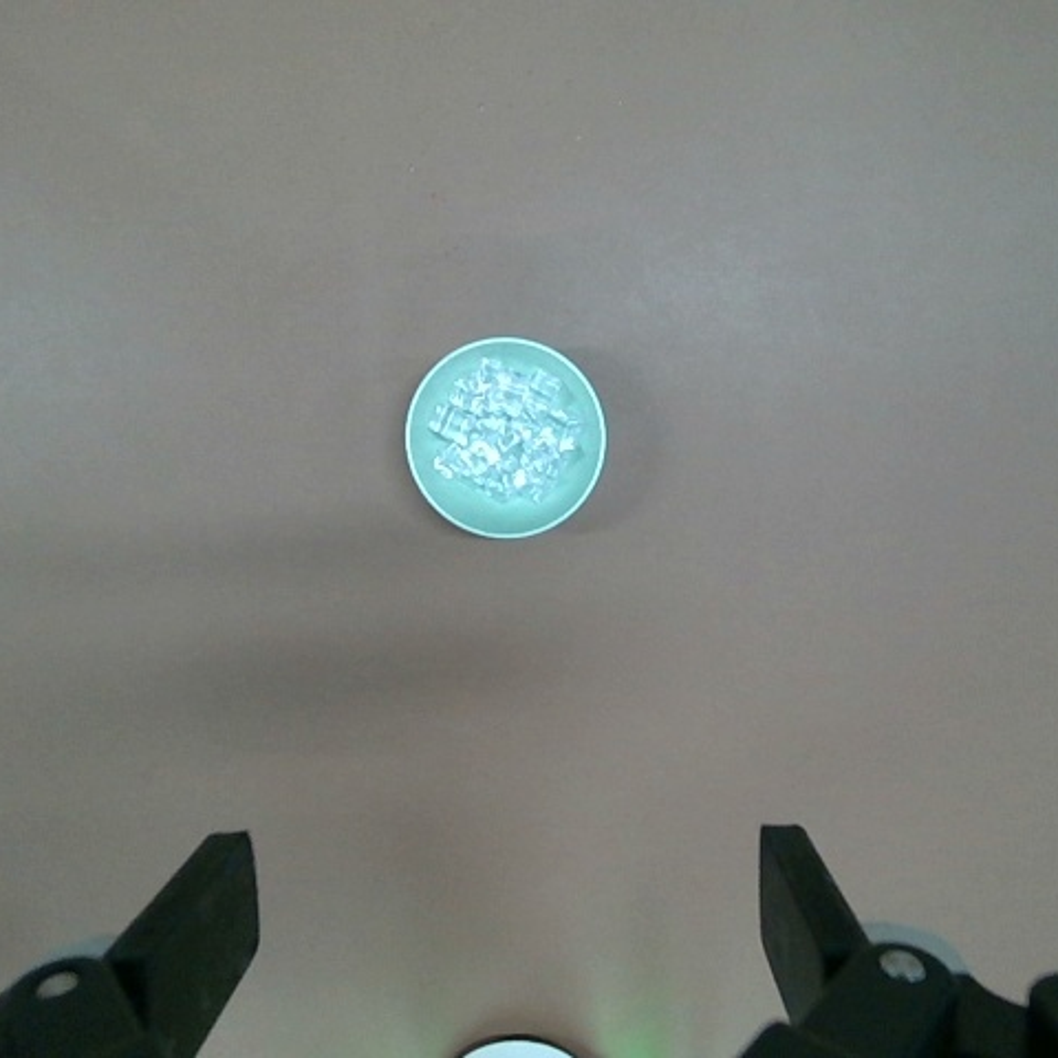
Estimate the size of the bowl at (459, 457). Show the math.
Physical size ≈ 13.7 cm
Edges: (505, 338), (505, 538)
Apparent size = 538 − 338 = 200 px
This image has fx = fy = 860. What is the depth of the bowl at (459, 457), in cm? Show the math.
Depth = focal length × physical size ÷ apparent size = 860 × 13.7 ÷ 200 = 58.9 cm
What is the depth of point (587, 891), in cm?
68.8
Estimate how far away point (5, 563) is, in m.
0.645
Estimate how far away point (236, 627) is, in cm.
65.2
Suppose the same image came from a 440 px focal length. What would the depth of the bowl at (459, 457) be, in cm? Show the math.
Depth = focal length × physical size ÷ apparent size = 440 × 13.7 ÷ 200 = 30.1 cm
